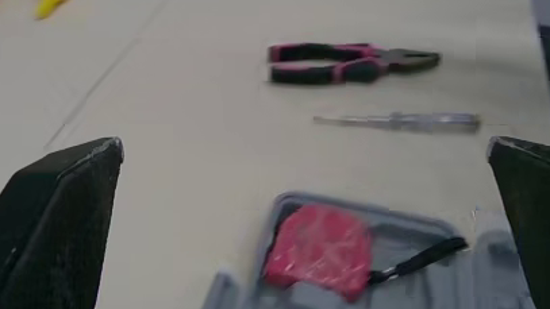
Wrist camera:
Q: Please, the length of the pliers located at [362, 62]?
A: 15.0 cm
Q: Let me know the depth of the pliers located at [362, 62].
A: 47.2 cm
